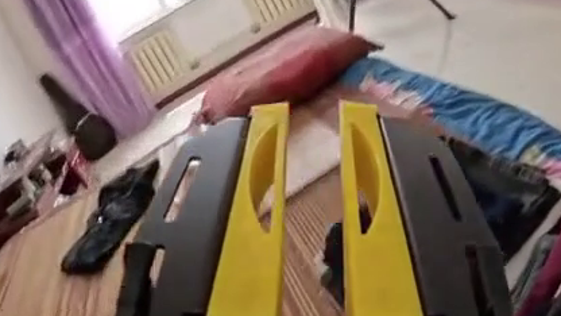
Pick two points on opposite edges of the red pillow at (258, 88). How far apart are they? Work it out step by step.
True size ≈ 79.7 cm
Edges: (203, 122), (352, 34)
Apparent size = √((352 − 203)² + (122 − 34)²) = 173 px
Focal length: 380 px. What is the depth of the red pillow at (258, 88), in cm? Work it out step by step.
Depth = focal length × true size / apparent size = 380 × 79.7 / 173 = 175.1 cm
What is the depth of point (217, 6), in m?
5.015
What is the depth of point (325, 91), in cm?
164.8
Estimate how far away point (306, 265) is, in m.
0.896
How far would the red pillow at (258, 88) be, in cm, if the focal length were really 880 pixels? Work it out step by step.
Depth = focal length × true size / apparent size = 880 × 79.7 / 173 = 405.4 cm
